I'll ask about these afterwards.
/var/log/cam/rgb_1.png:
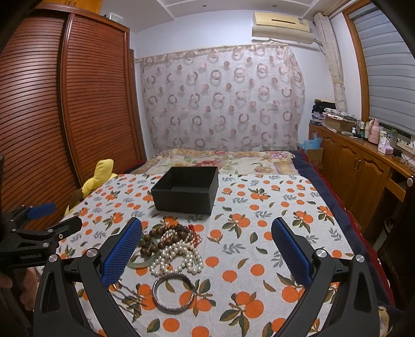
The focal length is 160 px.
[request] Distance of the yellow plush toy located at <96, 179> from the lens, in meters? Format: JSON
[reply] {"answer_m": 0.610}
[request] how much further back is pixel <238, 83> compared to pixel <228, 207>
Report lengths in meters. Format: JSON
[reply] {"answer_m": 1.502}
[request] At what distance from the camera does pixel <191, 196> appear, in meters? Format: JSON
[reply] {"answer_m": 0.311}
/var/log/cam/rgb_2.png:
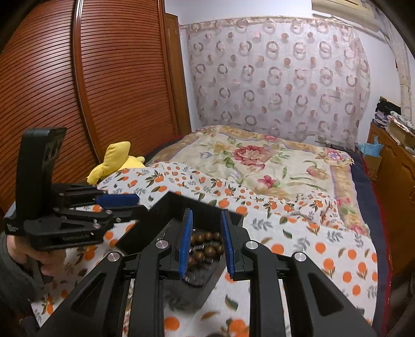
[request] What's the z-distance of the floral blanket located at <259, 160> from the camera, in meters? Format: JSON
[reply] {"answer_m": 0.951}
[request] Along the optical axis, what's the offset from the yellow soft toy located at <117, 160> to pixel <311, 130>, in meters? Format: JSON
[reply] {"answer_m": 0.976}
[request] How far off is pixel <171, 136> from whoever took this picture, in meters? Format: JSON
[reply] {"answer_m": 1.284}
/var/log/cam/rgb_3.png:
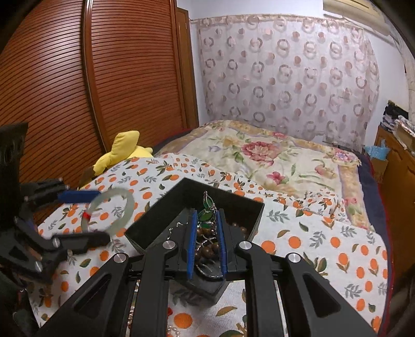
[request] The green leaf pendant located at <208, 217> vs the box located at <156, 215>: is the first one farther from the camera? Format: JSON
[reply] {"answer": false}
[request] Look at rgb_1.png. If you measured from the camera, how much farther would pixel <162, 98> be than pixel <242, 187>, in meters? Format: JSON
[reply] {"answer_m": 1.660}
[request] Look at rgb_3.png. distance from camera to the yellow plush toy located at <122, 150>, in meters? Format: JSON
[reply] {"answer_m": 0.565}
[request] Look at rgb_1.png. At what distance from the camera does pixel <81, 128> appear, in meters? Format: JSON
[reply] {"answer_m": 0.738}
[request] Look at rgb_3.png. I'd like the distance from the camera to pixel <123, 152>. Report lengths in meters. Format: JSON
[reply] {"answer_m": 0.571}
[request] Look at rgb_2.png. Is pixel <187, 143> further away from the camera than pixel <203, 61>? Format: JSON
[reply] {"answer": false}
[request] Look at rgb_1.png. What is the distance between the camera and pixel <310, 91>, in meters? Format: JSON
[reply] {"answer_m": 1.662}
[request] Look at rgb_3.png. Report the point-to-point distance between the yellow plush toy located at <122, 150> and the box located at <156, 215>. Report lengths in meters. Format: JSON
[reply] {"answer_m": 0.468}
